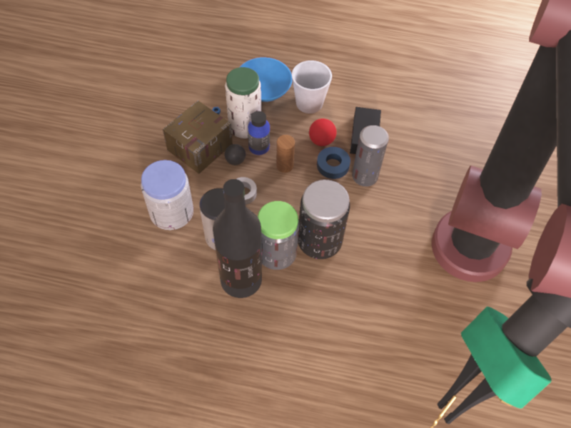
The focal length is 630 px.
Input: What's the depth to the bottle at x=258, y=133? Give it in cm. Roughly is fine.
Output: Estimated at 122 cm.
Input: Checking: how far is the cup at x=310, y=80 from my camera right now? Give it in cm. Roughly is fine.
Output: It's roughly 134 cm from the lens.
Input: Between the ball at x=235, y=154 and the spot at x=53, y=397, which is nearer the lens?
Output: The closer one is the spot at x=53, y=397.
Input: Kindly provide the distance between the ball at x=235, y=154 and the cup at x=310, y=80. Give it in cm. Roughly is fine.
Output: 25 cm
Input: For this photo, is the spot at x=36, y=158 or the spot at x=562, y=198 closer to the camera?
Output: Looks like the spot at x=562, y=198.
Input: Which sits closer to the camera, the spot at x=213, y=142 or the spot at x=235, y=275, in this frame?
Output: The spot at x=235, y=275 is in front.
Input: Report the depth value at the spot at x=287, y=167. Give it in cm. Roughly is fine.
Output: Roughly 125 cm from the viewpoint.
